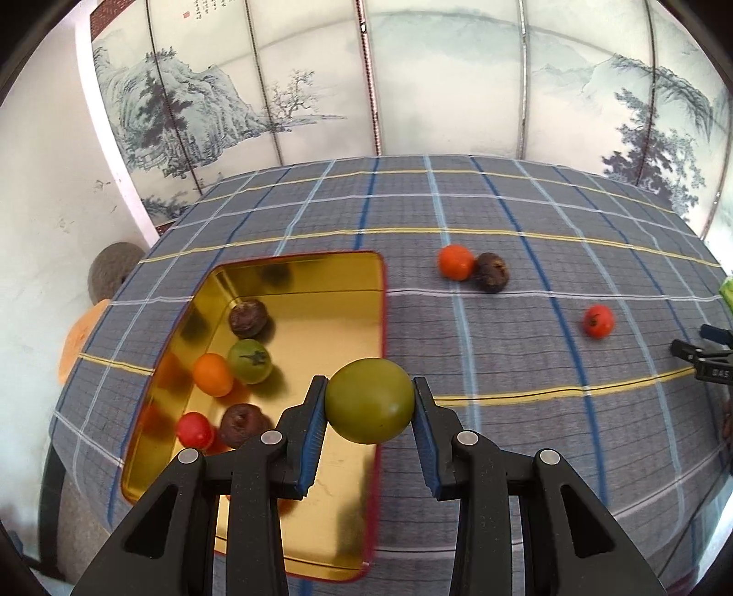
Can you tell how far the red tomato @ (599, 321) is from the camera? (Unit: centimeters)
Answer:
Its depth is about 18.7 cm.
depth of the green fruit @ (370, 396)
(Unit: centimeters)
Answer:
9.6 cm or so.
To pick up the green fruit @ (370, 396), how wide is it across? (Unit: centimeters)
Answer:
It measures about 3.4 cm.
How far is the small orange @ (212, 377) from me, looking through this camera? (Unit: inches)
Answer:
I'd say 7.5 in.
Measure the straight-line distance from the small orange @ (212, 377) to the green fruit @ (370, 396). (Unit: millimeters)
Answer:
156 mm or so.
